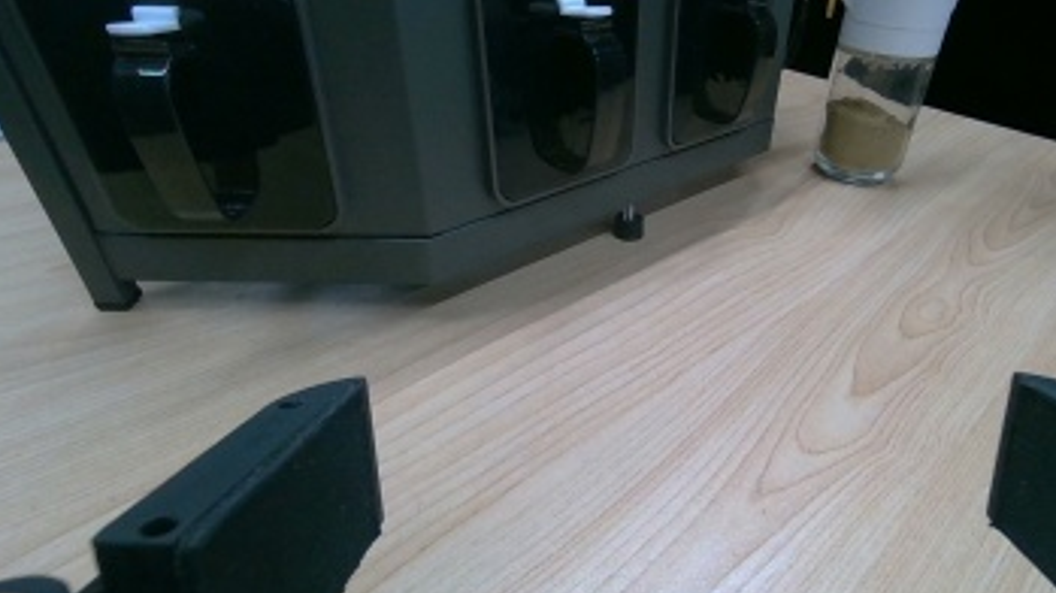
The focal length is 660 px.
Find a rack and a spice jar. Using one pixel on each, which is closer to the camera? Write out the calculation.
Rack: pixel (413, 146), depth ≈ 21.6 cm
Spice jar: pixel (878, 101), depth ≈ 40.4 cm
Comparison: 21.6 < 40.4
Answer: rack
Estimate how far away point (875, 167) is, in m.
0.433
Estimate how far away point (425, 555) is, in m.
0.175
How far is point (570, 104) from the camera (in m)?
0.248
